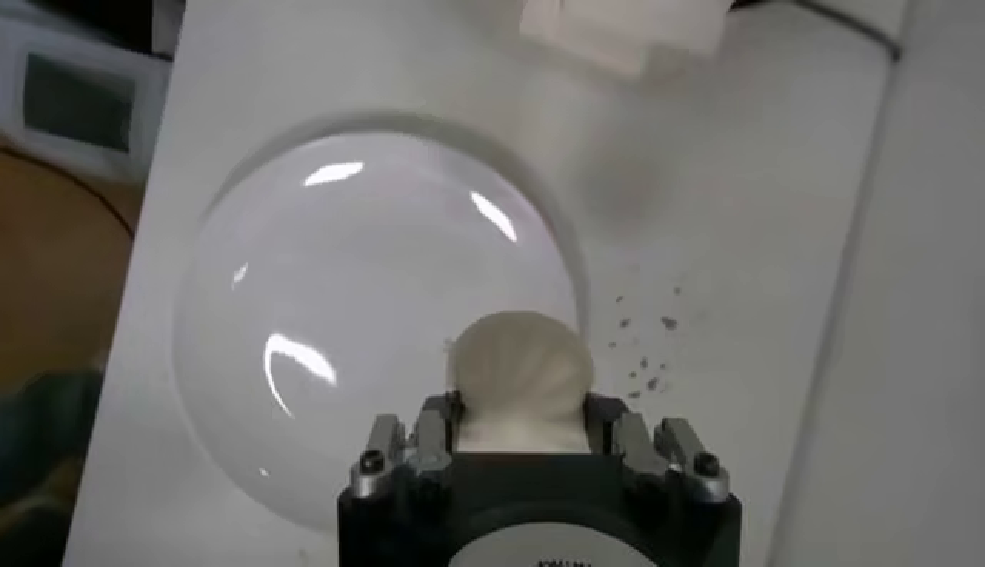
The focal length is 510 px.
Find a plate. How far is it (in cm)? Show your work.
Position in the image: (374, 241)
Edges: (194, 431), (503, 177)
Size in the image = sqrt((503 - 194)**2 + (431 - 177)**2) = 400 px
Actual size ~ 30.8 cm
Depth = focal length * actual size / size in the image = 510 * 30.8 / 400 = 39.3 cm
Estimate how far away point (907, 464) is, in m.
0.372
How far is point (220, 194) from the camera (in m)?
0.400
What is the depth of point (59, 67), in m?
0.832
